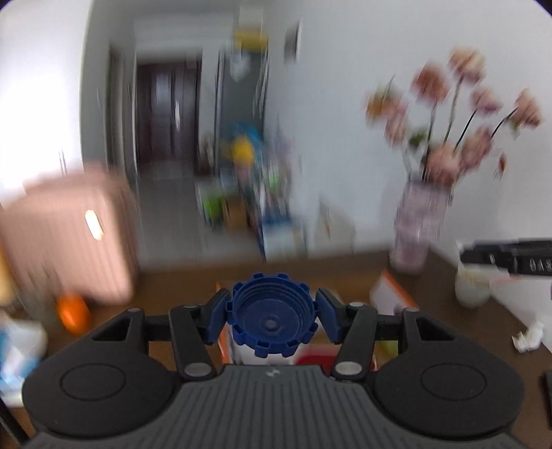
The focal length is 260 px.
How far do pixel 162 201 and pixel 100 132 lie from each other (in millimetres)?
1187

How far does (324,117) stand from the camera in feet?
4.766

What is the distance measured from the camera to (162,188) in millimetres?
3357

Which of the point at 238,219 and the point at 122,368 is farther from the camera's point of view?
the point at 238,219

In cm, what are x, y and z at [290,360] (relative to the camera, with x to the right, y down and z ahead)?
(2.0, 17.9, 32.6)

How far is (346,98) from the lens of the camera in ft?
3.927

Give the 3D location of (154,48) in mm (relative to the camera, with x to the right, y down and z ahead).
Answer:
(-2022, -3037, 3160)

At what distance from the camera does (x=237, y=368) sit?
59 mm

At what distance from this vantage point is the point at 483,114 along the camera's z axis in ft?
1.039

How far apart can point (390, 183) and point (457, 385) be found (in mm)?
1056

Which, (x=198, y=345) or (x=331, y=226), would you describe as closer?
(x=198, y=345)

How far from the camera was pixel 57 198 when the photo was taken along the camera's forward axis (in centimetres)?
31.4

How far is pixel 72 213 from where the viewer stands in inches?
13.01

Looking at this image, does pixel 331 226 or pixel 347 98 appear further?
pixel 331 226

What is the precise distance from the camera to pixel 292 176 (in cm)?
201.3

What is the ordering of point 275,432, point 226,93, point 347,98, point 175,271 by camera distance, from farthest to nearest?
point 226,93 > point 347,98 > point 175,271 > point 275,432

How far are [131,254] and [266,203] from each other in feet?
5.484

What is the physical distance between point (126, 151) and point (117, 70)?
1322mm

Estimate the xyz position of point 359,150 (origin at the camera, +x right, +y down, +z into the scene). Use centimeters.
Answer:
(40.3, -38.6, 115.9)

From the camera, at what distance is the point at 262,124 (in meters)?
2.772

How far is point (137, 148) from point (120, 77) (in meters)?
1.392

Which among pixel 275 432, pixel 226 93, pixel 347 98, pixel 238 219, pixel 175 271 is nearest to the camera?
pixel 275 432

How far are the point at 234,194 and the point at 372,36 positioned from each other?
192.6 cm
